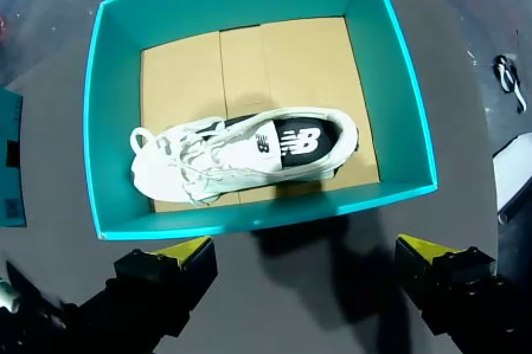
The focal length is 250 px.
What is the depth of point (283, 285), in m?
0.341
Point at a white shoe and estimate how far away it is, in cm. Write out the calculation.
Location: (241, 150)
Edge pixels: (240, 118), (250, 188)
Apparent span = sqrt((250 - 240)^2 + (188 - 118)^2) = 71 px
Actual span: about 7.6 cm
Depth = focal length * actual span / apparent span = 250 * 7.6 / 71 = 26.8 cm
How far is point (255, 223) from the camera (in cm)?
21.3
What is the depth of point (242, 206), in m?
0.318
